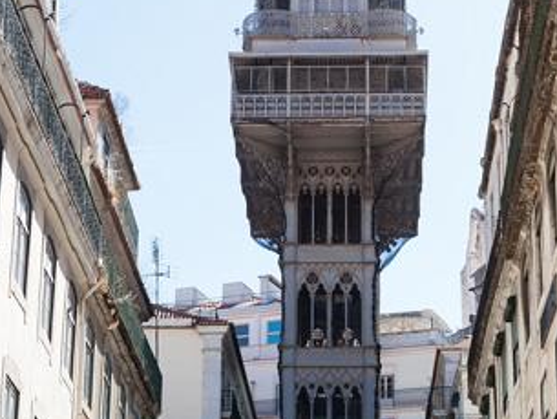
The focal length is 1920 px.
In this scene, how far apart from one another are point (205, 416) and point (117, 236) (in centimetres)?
1709

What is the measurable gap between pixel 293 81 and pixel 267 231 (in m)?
6.56

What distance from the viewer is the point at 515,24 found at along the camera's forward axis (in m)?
31.8

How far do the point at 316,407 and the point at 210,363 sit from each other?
12.1m

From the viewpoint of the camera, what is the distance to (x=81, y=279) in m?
30.0

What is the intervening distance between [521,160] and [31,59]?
7620mm

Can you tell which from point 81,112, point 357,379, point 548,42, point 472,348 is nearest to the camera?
point 548,42

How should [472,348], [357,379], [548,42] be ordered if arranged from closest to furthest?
[548,42] → [472,348] → [357,379]

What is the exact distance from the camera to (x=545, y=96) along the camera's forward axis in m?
25.5

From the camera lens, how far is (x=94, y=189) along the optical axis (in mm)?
31458

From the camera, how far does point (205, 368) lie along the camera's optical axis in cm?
5052

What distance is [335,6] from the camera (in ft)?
215

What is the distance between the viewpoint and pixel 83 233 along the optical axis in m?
29.1

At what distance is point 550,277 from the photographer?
26.5 metres

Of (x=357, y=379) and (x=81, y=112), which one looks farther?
(x=357, y=379)

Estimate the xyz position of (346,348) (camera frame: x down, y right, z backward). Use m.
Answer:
(4.52, 2.20, -62.53)

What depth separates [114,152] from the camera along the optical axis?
116 feet

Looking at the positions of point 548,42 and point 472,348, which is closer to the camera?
point 548,42

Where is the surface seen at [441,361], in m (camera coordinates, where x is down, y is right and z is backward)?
(4.35, 4.67, -55.11)

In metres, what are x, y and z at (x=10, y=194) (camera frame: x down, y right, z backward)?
(-0.19, -3.40, -24.37)

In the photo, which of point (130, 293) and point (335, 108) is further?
point (335, 108)

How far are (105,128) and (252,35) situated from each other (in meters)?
30.3

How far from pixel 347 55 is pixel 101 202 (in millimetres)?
31861
